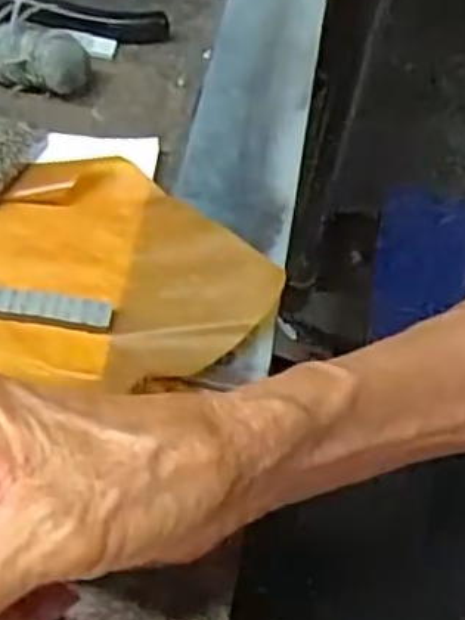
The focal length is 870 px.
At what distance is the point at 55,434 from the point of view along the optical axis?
214 millimetres

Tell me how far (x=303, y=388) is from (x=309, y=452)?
0.059 feet

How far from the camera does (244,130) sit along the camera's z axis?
0.423 metres

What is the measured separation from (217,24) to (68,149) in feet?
0.426

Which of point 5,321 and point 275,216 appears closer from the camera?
point 5,321

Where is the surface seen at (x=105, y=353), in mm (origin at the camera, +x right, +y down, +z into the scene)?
(-48, 16, 326)

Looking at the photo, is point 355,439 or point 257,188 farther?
point 257,188

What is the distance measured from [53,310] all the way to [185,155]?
0.358 ft

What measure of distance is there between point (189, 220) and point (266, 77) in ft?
0.410

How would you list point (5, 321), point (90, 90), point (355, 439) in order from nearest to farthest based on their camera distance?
point (355, 439) → point (5, 321) → point (90, 90)

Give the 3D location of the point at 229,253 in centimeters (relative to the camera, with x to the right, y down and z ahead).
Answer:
(-0.1, -2.2, 34.3)

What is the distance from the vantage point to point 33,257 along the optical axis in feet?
1.176

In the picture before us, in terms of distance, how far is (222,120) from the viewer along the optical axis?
0.425 metres

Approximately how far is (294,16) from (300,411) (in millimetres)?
309

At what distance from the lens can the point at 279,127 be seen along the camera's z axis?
42.8cm

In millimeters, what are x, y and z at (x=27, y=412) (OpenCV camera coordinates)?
(-52, 26, 217)

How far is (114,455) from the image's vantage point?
21.2 cm

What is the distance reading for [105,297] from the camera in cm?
34.7

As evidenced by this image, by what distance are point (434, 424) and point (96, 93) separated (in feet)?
0.815

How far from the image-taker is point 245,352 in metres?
0.328

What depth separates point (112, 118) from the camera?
0.424 metres

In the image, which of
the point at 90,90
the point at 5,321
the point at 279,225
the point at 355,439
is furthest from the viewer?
the point at 90,90

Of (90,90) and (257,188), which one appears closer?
(257,188)
